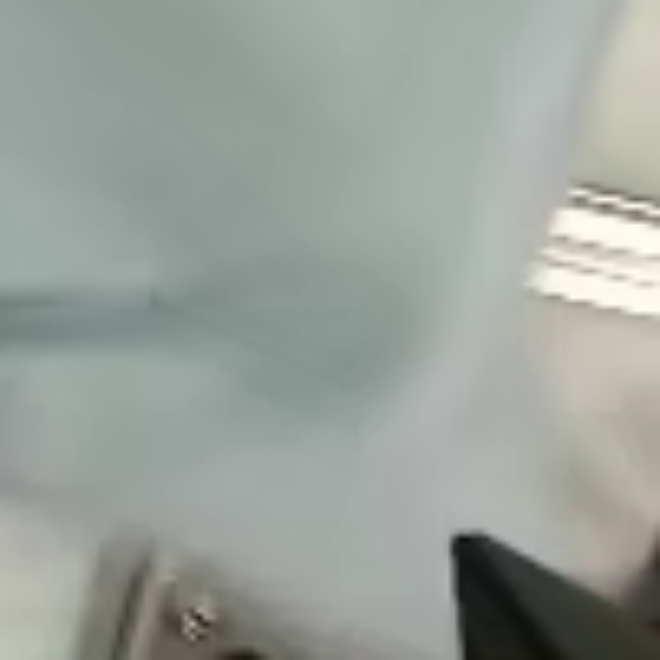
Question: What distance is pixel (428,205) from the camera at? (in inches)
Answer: 14.9

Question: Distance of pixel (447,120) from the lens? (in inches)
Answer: 14.6

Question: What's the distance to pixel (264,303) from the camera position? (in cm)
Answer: 38.0

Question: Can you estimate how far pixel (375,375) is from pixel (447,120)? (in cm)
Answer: 7.0

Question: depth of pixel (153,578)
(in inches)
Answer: 16.1

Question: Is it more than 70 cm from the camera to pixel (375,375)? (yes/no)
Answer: no

